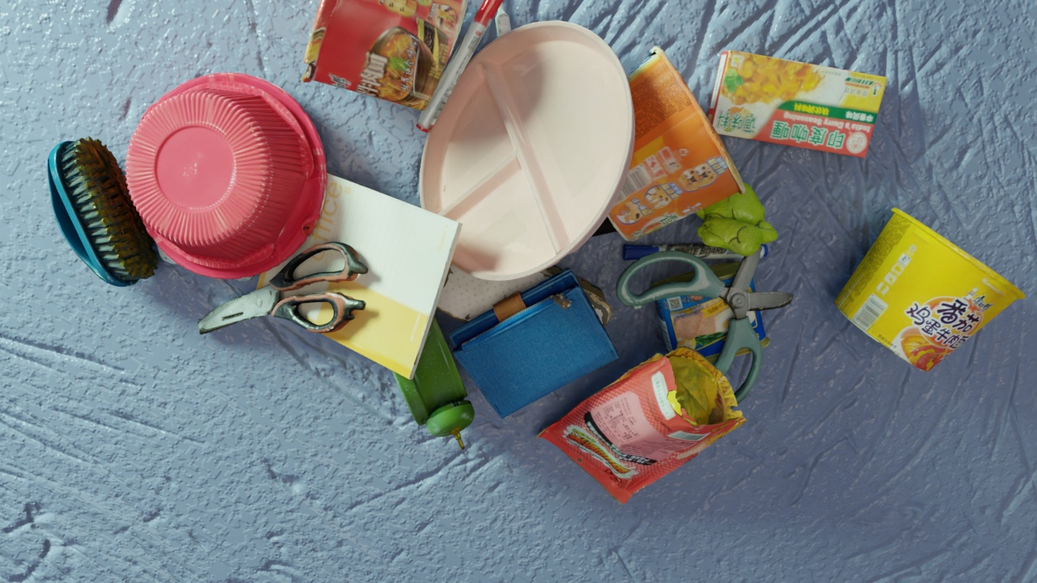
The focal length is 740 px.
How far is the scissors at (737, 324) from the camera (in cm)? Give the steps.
Edge pixels: (624, 269), (756, 381)
Actual size across the view: about 16.6 cm
Size in pixels = sqrt((756 - 624)^2 + (381 - 269)^2) = 173 px
Distance = focal length * actual size / size in pixels = 740 * 16.6 / 173 = 71.0 cm
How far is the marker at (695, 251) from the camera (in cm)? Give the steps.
Edge pixels: (622, 252), (767, 252)
Actual size across the view: about 14.8 cm
Size in pixels = 767 - 622 = 145 px
Distance = focal length * actual size / size in pixels = 740 * 14.8 / 145 = 75.5 cm
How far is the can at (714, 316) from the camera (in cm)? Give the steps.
Edge pixels: (663, 342), (761, 312)
Actual size across the view: about 10.3 cm
Size in pixels = sqrt((761 - 663)^2 + (342 - 312)^2) = 102 px
Distance = focal length * actual size / size in pixels = 740 * 10.3 / 102 = 74.7 cm
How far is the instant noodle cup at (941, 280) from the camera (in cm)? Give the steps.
Edge pixels: (892, 210), (1024, 297)
Actual size across the view: about 15.3 cm
Size in pixels = sqrt((1024 - 892)^2 + (297 - 210)^2) = 158 px
Distance = focal length * actual size / size in pixels = 740 * 15.3 / 158 = 71.7 cm
